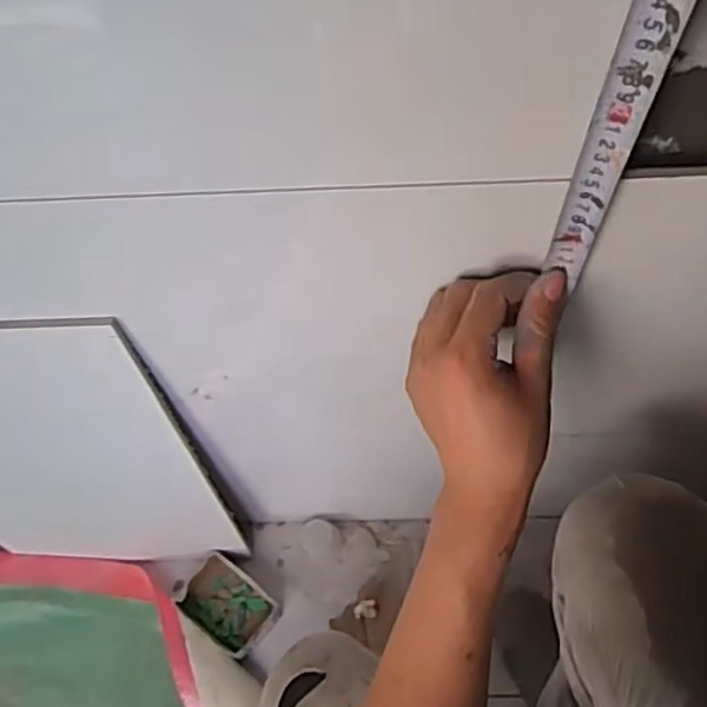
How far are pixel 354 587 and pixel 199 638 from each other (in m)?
0.22

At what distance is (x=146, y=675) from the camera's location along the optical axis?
98.9 centimetres

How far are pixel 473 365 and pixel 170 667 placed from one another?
27.83 inches

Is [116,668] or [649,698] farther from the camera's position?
[116,668]

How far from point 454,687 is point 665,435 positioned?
491 millimetres

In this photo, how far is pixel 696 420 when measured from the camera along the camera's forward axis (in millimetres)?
807

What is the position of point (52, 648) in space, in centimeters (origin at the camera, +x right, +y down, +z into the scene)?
(-41.3, 40.5, 102.6)

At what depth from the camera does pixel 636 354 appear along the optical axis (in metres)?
0.78

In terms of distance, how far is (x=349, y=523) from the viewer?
1064 millimetres

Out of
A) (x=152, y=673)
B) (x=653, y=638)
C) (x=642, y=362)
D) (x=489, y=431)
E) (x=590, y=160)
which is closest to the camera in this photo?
(x=590, y=160)

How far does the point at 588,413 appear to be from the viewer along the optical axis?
31.59 inches

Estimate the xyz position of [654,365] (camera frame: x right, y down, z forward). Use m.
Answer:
(0.313, 0.013, 0.778)

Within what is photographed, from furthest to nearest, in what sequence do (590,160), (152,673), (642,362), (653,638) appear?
(152,673)
(642,362)
(653,638)
(590,160)

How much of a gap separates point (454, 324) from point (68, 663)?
84.3 centimetres

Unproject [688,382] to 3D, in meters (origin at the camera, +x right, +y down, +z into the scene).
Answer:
(0.349, 0.030, 0.778)

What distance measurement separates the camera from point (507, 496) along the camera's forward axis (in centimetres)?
45.8

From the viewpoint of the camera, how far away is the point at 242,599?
1.03m

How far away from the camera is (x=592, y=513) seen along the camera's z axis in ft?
1.83

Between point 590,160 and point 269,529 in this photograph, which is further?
point 269,529

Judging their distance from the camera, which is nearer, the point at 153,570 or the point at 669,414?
the point at 669,414

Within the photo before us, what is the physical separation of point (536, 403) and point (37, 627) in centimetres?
85.6

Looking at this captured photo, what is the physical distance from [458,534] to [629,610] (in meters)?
0.15

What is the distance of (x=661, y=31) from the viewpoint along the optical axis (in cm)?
30.7
